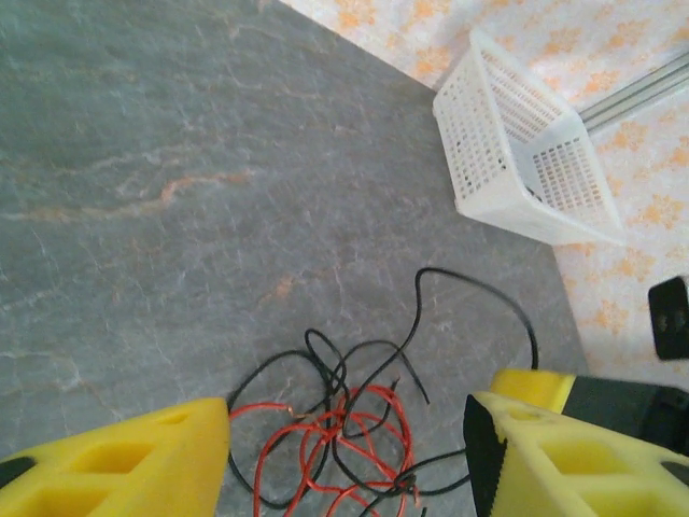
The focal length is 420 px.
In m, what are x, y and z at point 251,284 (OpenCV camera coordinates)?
(-0.068, 0.020, 0.327)

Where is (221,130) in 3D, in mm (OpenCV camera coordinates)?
(-100, -109, 359)

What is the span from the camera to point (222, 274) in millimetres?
315

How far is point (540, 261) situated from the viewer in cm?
68.3

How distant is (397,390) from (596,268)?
1.760 feet

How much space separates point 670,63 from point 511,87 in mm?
257

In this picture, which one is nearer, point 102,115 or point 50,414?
point 50,414

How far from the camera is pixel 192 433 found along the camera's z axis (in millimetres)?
75

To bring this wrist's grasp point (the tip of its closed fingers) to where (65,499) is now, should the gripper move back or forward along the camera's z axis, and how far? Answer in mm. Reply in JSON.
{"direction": "back", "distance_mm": 33}

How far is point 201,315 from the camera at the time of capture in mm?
294

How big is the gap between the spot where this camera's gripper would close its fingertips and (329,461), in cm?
25.4

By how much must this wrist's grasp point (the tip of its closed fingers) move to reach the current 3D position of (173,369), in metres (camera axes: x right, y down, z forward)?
(-0.107, 0.036, 0.176)

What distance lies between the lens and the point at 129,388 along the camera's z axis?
25.0cm

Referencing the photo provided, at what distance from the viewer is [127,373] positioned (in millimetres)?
252

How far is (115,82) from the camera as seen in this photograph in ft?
1.023

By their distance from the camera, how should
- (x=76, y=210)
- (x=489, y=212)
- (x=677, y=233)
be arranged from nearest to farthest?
(x=76, y=210) → (x=489, y=212) → (x=677, y=233)

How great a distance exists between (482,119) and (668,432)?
1.359 feet

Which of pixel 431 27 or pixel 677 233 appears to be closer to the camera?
pixel 431 27

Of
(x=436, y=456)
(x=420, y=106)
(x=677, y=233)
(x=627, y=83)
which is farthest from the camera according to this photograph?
(x=627, y=83)

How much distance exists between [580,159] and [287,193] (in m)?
0.587

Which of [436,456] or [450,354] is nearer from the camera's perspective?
[436,456]

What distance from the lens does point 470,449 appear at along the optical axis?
0.290 feet

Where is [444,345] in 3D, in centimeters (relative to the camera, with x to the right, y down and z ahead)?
(11.2, 9.2, 45.2)

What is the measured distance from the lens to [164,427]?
0.076 meters

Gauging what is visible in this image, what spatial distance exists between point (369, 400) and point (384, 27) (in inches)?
17.68

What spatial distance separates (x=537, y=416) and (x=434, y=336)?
378 mm

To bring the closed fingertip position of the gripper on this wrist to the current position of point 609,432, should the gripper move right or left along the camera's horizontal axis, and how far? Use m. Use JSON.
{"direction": "right", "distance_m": 0.045}
